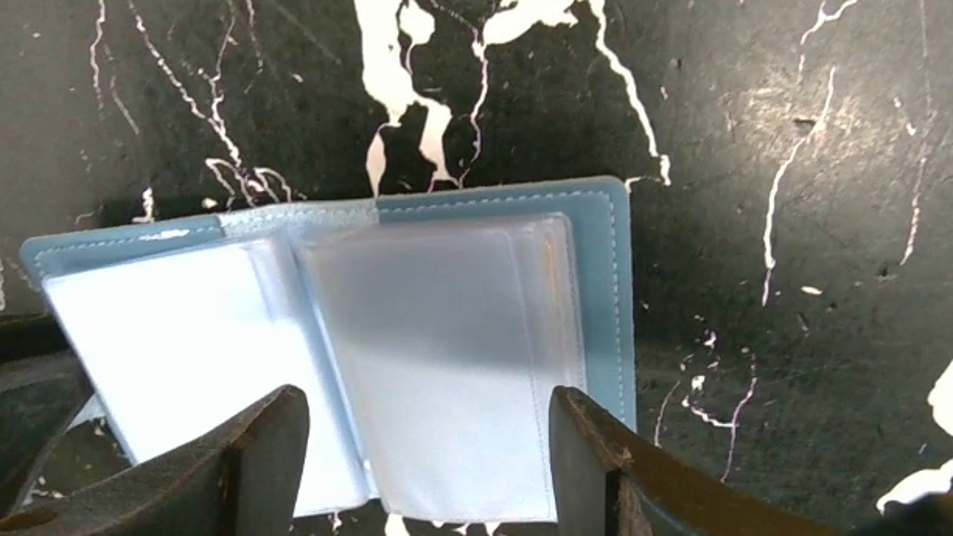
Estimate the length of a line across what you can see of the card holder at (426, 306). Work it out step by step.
Actual size ≈ 14.6 cm
Edges: (97, 388), (631, 344)
Size in pixels = sqrt((631 - 97)^2 + (388 - 344)^2) = 536 px
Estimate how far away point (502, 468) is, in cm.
18.6
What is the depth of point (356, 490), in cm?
21.0
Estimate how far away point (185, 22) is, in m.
0.151
